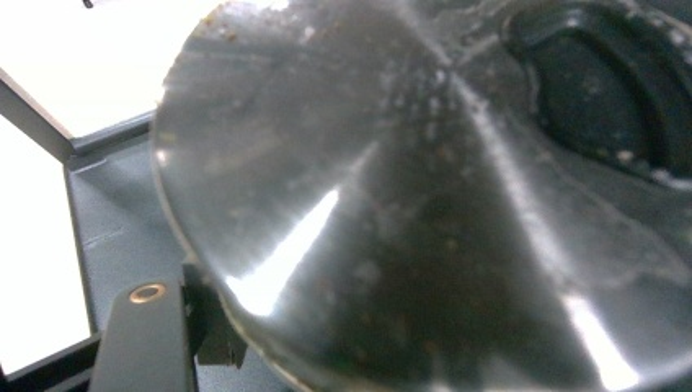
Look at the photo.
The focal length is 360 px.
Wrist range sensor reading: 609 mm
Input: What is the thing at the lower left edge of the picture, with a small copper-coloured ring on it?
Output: It looks like a dark grey finger of your own gripper.
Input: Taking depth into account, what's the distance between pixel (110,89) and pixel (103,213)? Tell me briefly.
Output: About 0.095 meters apart.
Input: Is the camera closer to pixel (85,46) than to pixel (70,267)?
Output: No
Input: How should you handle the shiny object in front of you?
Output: Grip it firmly but gently, since its smooth surface could slip.
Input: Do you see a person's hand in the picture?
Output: No, there isn't one.
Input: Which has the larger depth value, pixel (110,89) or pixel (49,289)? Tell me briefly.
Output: Pixel (110,89), by depth.
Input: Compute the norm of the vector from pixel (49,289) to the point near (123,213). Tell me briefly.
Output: Best guess: 0.040 meters.
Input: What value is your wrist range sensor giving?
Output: My wrist range sensor reads 609 mm.
